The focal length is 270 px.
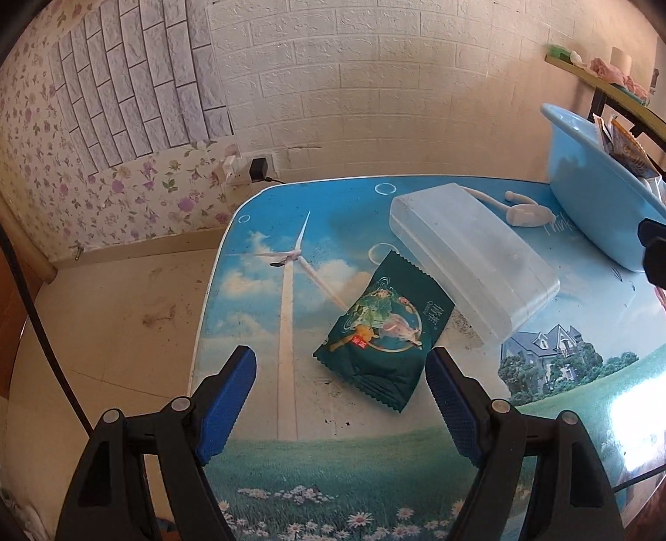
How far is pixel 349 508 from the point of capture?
83 mm

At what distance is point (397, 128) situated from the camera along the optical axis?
0.640 metres

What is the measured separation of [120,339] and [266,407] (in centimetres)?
102.4

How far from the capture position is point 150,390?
2.134 ft

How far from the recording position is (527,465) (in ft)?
0.261

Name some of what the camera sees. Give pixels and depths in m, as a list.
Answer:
- frosted plastic box (472,260): 0.130 m
- printed table (555,380): 0.106 m
- dark green snack packet (383,332): 0.127 m

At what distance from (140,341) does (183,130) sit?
0.720 m

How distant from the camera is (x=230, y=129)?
630 millimetres

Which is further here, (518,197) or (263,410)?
(518,197)

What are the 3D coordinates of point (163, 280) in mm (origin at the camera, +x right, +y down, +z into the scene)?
(-675, 34, 910)

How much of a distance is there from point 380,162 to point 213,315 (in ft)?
2.288

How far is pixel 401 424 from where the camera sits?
0.354 feet

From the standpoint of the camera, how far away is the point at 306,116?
616 mm

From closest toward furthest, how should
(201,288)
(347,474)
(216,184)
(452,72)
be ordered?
(347,474), (452,72), (216,184), (201,288)

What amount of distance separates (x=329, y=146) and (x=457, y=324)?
2.200ft

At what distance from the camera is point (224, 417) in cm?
7.6

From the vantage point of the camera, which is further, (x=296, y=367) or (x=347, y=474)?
(x=296, y=367)

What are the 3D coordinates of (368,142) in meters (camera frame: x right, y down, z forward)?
(0.097, -0.356, 0.676)
